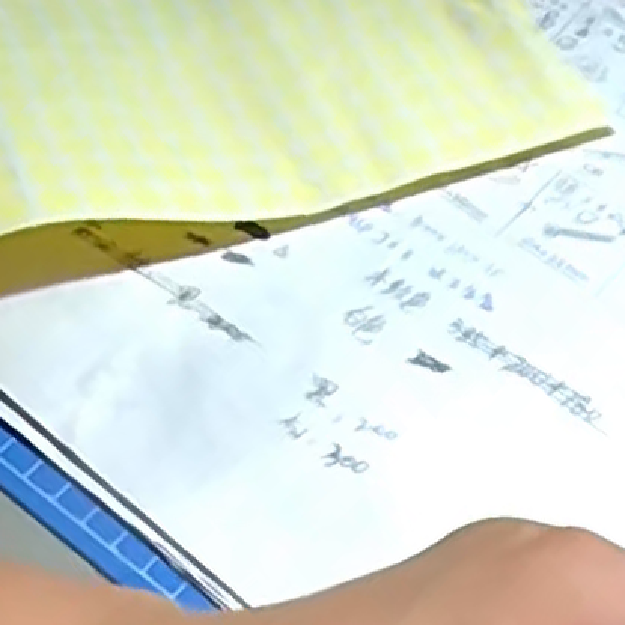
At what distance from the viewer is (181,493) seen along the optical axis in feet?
0.822

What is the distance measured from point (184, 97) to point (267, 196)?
4.4 centimetres

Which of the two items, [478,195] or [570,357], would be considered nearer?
[570,357]

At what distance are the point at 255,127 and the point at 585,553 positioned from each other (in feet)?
0.569

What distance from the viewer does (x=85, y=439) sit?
0.259 metres

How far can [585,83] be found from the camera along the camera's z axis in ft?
1.085

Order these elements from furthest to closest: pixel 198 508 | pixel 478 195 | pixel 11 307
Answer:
pixel 478 195, pixel 11 307, pixel 198 508

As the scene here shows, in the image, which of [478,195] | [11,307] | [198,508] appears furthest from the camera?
[478,195]

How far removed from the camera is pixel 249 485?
0.254 meters

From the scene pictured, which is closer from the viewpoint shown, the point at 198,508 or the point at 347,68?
the point at 198,508

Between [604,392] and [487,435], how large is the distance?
0.035m

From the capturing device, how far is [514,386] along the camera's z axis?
27.6 centimetres

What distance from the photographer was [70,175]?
0.272m

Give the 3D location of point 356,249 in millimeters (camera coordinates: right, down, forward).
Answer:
(12, -18, 297)

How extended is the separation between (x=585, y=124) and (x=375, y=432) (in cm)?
12.4

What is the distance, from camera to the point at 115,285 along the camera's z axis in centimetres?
28.5

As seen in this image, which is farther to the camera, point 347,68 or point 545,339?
point 347,68

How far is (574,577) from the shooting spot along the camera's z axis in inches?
6.71

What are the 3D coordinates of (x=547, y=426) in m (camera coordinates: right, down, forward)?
(0.060, 0.029, 0.268)

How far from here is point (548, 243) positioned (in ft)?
0.991

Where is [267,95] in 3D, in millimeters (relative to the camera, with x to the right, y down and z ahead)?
(-13, -63, 312)

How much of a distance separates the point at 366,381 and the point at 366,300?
0.99 inches

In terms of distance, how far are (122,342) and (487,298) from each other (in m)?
0.100
